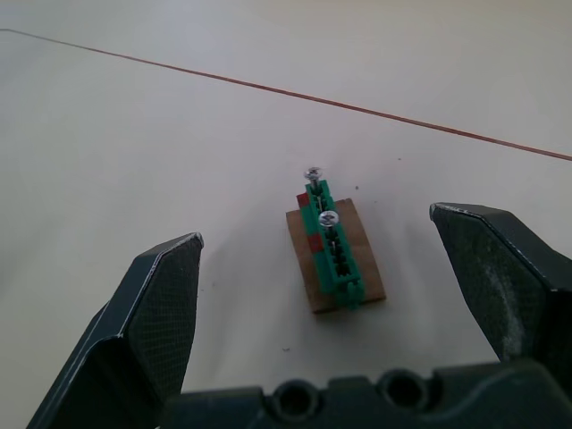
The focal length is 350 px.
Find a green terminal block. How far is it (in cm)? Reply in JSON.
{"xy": [338, 273], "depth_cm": 10.3}
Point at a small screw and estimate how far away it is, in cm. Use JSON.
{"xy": [313, 173], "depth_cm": 12.1}
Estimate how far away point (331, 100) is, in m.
0.181
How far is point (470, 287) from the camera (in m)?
0.082
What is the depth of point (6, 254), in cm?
13.8
